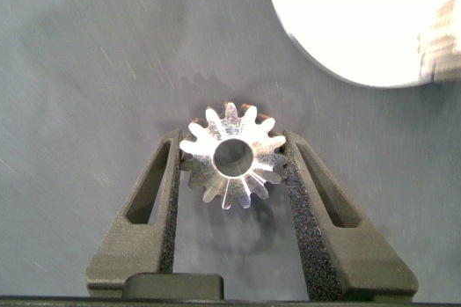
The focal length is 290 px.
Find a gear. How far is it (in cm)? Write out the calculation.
Location: (227, 176)
Endpoints: (231, 102), (235, 198)
Apparent size = √((235 - 231)² + (198 - 102)²) = 96 px
Actual size ≈ 4.1 cm
Distance from the camera = focal length × actual size / apparent size = 290 × 4.1 / 96 = 12.4 cm
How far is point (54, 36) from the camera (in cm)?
15.2
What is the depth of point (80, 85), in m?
0.156
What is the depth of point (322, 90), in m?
0.160
